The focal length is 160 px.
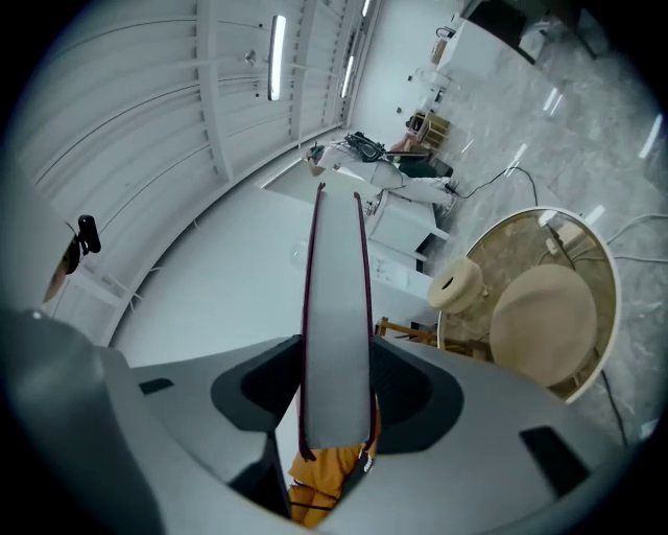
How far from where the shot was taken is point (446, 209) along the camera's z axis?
1.62 meters

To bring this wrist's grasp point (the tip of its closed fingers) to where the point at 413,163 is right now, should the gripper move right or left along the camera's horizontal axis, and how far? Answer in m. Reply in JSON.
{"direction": "right", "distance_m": 0.804}

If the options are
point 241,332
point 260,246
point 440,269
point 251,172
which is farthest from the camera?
point 251,172

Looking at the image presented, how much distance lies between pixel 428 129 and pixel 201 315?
14.746 ft

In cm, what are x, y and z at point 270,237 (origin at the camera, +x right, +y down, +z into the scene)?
(-74.8, -30.4, 172.6)

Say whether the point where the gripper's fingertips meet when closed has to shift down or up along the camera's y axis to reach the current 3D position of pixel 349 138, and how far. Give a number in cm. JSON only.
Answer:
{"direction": "up", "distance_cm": 136.1}

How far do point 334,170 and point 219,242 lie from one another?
2.86 metres

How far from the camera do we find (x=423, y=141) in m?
2.65

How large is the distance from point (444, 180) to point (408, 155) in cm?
62.8

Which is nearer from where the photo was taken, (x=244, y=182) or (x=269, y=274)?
(x=269, y=274)

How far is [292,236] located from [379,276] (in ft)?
3.71

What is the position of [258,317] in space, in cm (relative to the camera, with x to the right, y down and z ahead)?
(-67.6, 46.3, 125.6)

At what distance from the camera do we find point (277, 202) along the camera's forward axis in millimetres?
2077

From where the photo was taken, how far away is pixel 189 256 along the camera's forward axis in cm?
142.9

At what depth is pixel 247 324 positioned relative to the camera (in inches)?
47.52

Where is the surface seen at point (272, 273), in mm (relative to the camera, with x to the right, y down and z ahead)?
(-622, 90, 1496)

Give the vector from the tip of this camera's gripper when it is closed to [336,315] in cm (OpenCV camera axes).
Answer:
(0.7, -2.0, -0.7)

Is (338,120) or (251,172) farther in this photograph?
(338,120)

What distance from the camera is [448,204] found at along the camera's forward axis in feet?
5.02

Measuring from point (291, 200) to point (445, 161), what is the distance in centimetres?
263.9

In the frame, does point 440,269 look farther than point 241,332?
Yes

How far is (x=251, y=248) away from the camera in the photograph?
161.1cm

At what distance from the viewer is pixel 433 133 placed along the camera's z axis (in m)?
2.27

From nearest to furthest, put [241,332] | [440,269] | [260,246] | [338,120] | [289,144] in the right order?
[241,332]
[440,269]
[260,246]
[289,144]
[338,120]

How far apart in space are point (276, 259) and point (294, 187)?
182.2 centimetres

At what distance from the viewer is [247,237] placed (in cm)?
167.8

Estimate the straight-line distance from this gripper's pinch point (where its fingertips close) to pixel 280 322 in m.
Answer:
1.33
